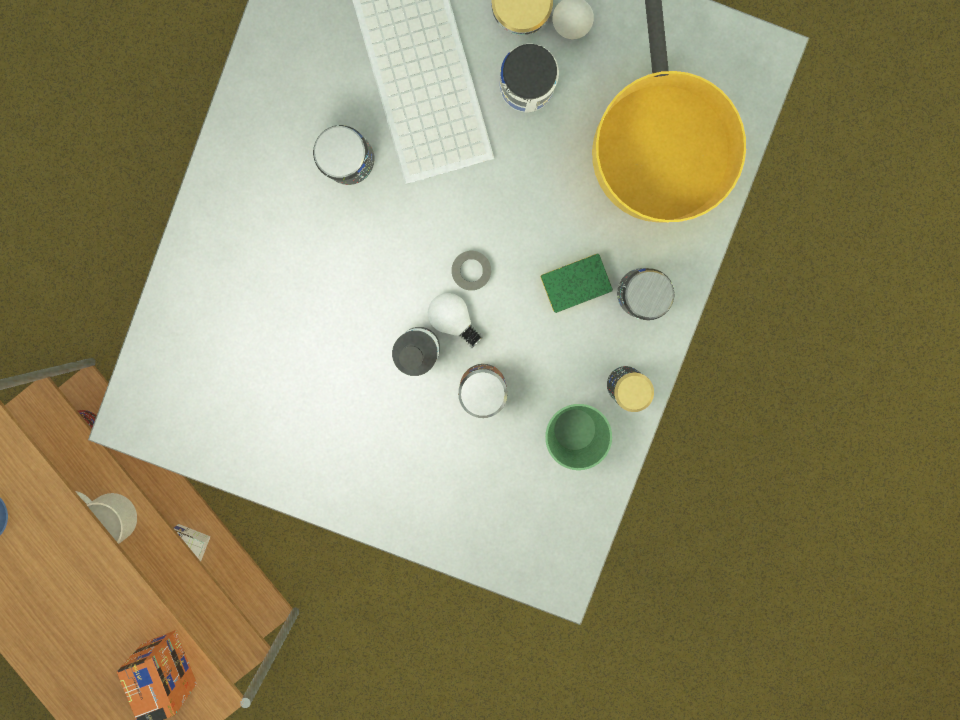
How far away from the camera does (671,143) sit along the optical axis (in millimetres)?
2069

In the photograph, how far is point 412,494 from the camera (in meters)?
2.107

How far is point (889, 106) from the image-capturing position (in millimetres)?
2956

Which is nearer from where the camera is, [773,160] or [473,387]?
[473,387]

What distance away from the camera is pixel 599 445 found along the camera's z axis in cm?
205.1

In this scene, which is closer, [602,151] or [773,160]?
[602,151]

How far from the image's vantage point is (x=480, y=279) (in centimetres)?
206.8

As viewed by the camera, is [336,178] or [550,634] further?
[550,634]

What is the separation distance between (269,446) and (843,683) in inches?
59.15

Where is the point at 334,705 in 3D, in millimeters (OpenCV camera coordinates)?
(-300, 713, 3040)

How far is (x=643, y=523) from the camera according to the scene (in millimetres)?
3013

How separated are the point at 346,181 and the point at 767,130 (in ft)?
1.954

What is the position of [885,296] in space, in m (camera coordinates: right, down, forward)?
(0.820, -0.128, 2.981)

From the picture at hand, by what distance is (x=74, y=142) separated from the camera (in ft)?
9.734

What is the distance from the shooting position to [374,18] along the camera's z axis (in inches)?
80.59

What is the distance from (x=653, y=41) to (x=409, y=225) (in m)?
0.424

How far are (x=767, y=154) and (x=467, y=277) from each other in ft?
3.610

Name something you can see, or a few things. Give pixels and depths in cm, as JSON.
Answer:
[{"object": "ball", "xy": [573, 18], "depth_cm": 200.7}, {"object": "jar", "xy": [645, 293], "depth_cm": 198.1}]
